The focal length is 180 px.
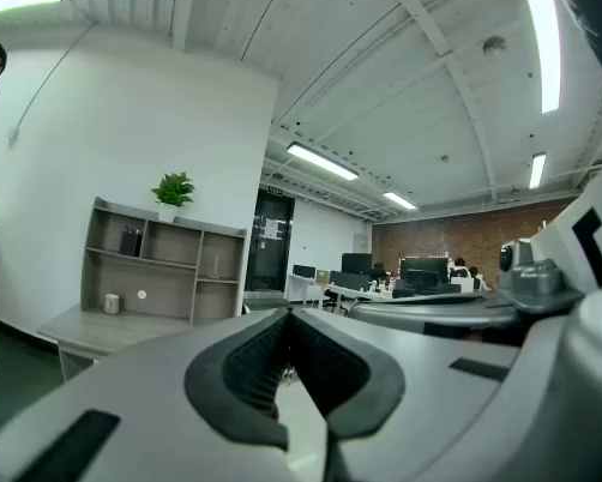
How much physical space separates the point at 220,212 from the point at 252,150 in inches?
20.63

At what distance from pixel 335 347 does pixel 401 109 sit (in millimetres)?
2385

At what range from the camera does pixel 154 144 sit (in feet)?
2.629

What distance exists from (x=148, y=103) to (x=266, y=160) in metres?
2.027

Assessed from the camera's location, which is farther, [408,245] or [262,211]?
[408,245]

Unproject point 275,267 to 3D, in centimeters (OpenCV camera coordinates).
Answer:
(-60.1, 64.2, 420.6)

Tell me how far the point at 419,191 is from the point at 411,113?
96.65 inches

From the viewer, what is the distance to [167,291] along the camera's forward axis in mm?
880

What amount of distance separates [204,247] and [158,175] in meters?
0.519

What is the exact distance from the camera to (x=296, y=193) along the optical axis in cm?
394.5

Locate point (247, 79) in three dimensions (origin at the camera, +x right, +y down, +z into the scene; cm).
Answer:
(-43.9, -135.8, 113.2)

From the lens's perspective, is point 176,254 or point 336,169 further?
point 336,169

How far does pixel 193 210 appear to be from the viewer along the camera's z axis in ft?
3.178

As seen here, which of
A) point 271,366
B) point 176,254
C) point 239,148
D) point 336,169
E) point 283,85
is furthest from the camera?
point 336,169

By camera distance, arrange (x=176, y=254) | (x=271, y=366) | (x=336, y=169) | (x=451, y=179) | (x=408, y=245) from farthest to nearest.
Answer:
(x=408, y=245)
(x=451, y=179)
(x=336, y=169)
(x=176, y=254)
(x=271, y=366)

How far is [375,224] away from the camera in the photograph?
565.5cm

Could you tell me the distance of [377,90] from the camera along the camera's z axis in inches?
54.38

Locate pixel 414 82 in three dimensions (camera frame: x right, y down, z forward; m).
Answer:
(1.116, -1.469, 1.179)

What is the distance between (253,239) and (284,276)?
1139mm

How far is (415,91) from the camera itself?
1.277 metres

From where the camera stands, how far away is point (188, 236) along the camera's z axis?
95.6cm

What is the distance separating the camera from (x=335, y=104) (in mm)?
1663

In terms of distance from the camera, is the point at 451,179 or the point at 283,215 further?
the point at 283,215
